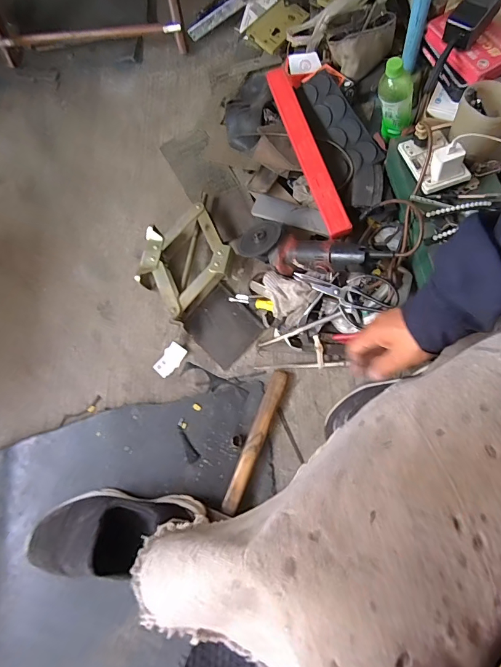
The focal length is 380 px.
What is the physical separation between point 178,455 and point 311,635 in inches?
18.11

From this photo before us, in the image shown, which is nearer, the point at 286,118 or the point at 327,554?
the point at 327,554

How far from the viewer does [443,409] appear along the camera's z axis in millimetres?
305

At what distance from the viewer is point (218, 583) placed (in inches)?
11.79

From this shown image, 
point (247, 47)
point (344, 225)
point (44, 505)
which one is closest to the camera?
point (344, 225)

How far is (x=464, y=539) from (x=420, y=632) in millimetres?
55

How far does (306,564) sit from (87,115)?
0.974 metres

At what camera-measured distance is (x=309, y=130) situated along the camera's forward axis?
26.63 inches

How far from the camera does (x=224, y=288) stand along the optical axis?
2.491 ft

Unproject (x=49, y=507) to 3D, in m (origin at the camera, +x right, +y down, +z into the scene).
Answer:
(-0.291, 0.242, 0.719)

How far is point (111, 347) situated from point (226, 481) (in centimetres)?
31.8

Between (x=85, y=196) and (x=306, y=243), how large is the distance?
500 mm

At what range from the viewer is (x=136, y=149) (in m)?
0.833

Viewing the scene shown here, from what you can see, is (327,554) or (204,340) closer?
(327,554)

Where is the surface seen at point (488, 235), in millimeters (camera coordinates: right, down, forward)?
(251, -105, 351)

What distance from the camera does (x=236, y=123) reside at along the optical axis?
77.7cm

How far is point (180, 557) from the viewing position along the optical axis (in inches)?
12.96

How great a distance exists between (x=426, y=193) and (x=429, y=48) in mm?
292

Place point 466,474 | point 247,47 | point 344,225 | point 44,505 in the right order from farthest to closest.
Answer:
point 247,47 > point 44,505 > point 344,225 > point 466,474

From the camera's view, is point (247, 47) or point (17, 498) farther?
point (247, 47)

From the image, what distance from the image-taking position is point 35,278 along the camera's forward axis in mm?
823

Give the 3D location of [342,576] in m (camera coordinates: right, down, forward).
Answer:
(0.061, 0.140, 0.265)

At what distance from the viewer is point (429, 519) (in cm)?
26.3
